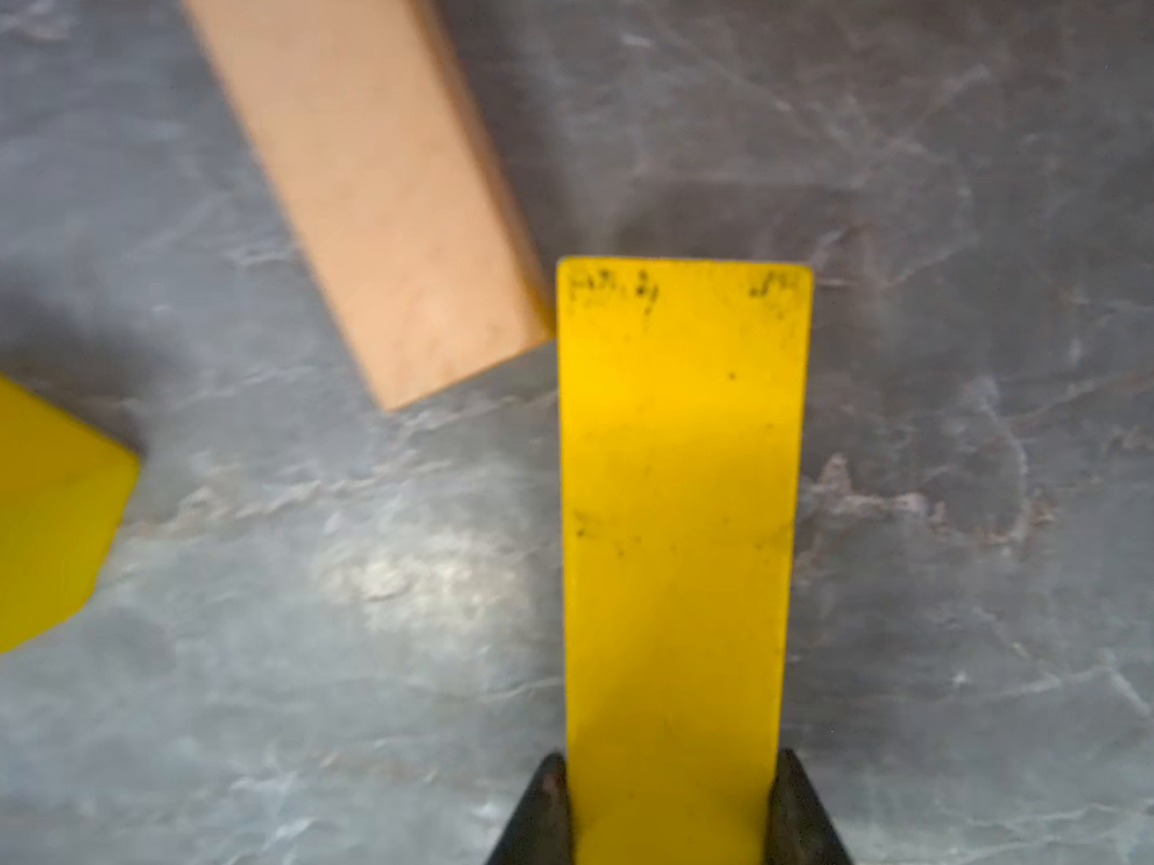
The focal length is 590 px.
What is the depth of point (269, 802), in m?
0.11
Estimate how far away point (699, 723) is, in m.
0.08
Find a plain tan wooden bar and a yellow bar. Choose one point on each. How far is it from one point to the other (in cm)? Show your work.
Plain tan wooden bar: at (324, 39), depth ≈ 7.0 cm
Yellow bar: at (716, 481), depth ≈ 7.5 cm
Offset across the image ≈ 6.8 cm
Depth offset = 7.5 − 7.0 = 0.5 cm
Distance = √(offset across the image² + depth offset²) = √(6.8² + 0.5²) = 6.8 cm
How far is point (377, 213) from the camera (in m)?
0.07
